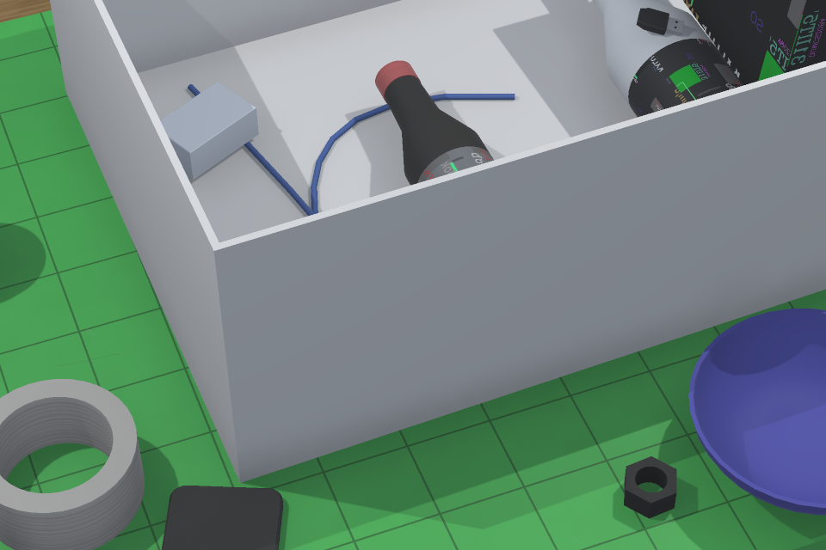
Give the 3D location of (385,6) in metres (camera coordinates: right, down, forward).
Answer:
(-0.021, -0.212, 1.670)

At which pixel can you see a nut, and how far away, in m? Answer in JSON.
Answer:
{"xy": [650, 474], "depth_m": 1.355}

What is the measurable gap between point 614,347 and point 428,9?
1.240ft

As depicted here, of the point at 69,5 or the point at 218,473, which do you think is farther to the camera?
the point at 69,5

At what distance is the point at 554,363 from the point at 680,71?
24.7 centimetres

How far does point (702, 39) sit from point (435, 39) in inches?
8.68

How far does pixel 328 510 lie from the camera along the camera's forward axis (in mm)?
1348

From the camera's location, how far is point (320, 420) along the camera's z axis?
135.0 cm

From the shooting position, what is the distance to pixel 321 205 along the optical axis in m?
1.52

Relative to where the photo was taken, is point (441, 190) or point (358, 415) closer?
point (441, 190)

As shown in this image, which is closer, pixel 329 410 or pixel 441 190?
pixel 441 190

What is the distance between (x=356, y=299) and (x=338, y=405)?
0.10m

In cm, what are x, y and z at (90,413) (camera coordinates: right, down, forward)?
(-20.6, 8.9, 135.4)

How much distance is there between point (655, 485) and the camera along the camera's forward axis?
1.36m

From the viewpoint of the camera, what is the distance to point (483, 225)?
1.28m

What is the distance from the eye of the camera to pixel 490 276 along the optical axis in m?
1.31

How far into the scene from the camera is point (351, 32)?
1.65 meters

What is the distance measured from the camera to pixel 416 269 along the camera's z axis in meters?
1.28
